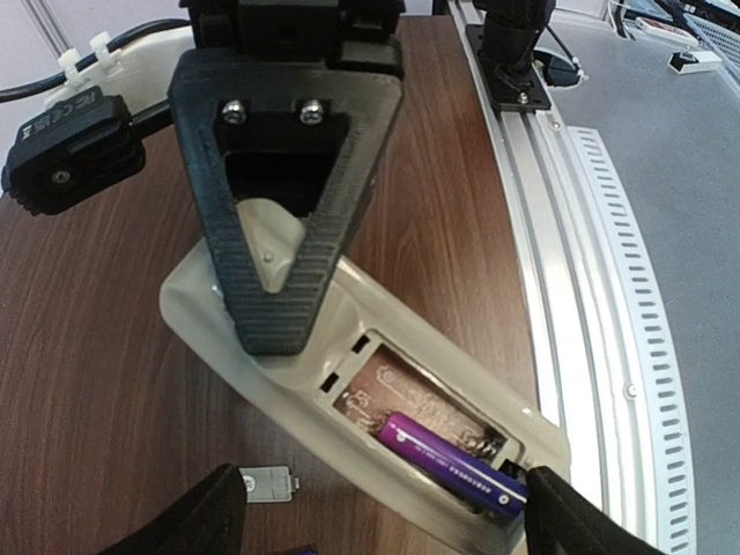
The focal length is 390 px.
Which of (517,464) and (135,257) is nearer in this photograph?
(517,464)

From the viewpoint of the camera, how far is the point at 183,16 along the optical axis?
0.510 metres

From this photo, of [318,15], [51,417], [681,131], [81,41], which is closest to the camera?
[318,15]

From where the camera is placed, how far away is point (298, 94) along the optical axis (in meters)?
0.093

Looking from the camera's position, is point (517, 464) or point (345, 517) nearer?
point (517, 464)

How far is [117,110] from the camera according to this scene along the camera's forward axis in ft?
0.324

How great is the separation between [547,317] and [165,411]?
0.299 m

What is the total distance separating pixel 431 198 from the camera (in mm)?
329

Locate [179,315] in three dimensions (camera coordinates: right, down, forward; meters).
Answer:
(-0.056, 0.007, 0.099)

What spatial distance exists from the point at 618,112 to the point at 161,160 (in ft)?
1.757

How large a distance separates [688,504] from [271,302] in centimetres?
32.2

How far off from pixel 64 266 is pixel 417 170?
15.06 inches

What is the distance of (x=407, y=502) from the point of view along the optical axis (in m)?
0.094

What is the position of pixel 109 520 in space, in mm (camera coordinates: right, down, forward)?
(-212, 182, 217)

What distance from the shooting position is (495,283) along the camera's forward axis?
290 mm

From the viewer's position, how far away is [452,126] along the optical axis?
36.9 centimetres

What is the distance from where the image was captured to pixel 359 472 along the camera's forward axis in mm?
96

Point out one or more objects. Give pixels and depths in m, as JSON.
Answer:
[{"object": "remote control", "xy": [326, 335], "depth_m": 0.099}, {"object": "aluminium rail", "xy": [578, 231], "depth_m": 0.306}]
